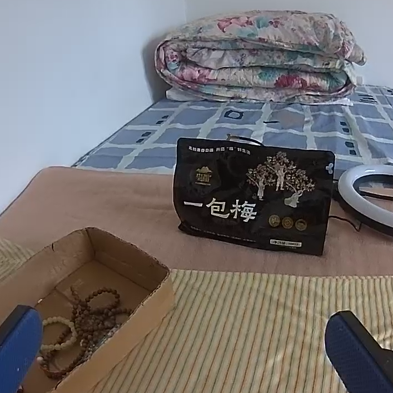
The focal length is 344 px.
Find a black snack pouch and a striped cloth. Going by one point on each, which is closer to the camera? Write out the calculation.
Black snack pouch: at (252, 201), depth ≈ 48.9 cm
Striped cloth: at (261, 350), depth ≈ 35.3 cm
Compare the depths: 35.3 < 48.9
Answer: striped cloth
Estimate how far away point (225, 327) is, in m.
0.388
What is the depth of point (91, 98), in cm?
92.9
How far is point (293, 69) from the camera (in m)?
1.079
